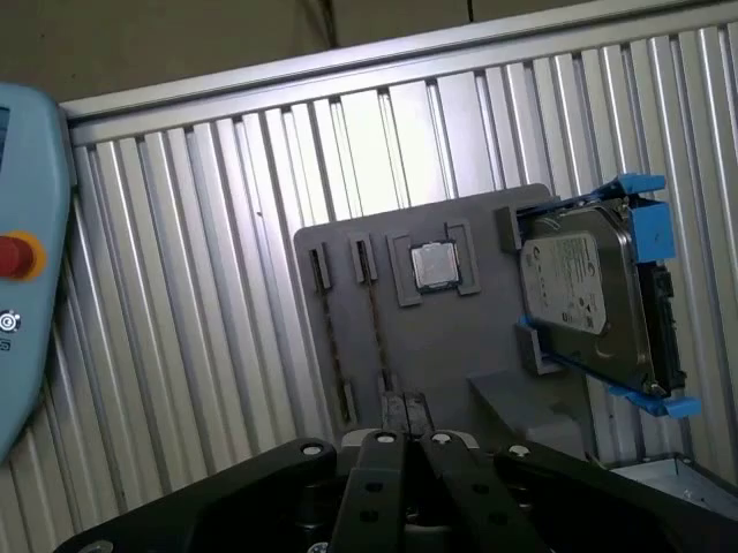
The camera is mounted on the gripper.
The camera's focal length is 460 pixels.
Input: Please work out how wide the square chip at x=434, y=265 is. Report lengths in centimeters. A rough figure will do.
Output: About 3 centimeters across.
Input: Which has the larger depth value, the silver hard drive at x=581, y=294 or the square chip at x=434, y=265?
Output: Farther: the square chip
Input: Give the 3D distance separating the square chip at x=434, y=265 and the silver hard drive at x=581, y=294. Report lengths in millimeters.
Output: It's about 114 millimeters.
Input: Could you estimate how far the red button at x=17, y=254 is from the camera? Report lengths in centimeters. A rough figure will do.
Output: 32 centimeters from the camera.
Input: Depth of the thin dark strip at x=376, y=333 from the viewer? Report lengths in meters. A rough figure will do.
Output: The camera is 0.36 meters from the thin dark strip at x=376, y=333.
